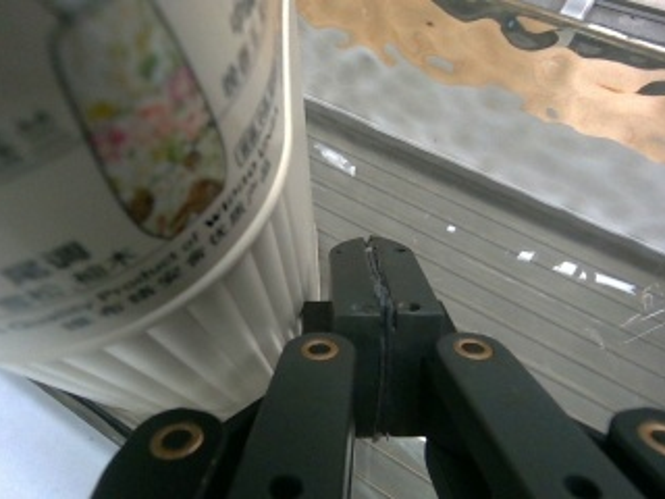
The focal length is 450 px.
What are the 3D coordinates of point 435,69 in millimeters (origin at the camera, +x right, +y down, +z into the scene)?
(39, -67, 169)

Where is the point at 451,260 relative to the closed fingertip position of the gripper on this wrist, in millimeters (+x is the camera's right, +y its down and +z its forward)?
(39, -2, 65)

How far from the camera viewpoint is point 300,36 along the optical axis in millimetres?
192

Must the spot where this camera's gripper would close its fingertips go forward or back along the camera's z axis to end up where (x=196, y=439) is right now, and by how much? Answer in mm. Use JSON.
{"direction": "back", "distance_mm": 56}

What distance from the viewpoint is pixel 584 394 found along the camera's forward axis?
154 millimetres

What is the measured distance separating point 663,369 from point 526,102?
0.105 meters

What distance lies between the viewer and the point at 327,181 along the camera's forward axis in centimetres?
19.6

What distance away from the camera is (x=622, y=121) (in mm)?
148

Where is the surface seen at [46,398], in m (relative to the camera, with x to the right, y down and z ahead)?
(-0.099, 0.051, 0.154)

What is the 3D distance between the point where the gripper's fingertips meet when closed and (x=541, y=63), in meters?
0.096

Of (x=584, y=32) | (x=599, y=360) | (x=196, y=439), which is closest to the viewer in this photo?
(x=196, y=439)

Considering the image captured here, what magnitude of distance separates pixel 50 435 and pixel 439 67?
0.613 ft

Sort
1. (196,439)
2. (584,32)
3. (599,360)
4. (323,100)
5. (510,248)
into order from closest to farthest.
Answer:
1. (196,439)
2. (584,32)
3. (599,360)
4. (510,248)
5. (323,100)

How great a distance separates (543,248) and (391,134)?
0.082m

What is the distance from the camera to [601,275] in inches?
6.87

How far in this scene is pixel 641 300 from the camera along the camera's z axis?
17.0 cm

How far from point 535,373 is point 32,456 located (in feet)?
0.561

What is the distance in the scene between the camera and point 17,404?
0.153m

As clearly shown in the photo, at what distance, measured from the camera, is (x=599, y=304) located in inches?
6.66

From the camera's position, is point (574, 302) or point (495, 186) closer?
point (574, 302)

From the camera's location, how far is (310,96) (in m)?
0.217

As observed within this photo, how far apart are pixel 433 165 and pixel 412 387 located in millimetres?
136

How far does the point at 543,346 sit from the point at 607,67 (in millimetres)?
94

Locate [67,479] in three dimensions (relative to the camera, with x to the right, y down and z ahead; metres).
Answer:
(-0.085, 0.074, 0.142)

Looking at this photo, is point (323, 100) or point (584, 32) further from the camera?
point (323, 100)

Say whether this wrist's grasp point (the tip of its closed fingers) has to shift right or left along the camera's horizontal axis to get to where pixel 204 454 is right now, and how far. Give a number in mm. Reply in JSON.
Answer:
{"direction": "left", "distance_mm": 23}

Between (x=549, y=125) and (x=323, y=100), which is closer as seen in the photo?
(x=549, y=125)
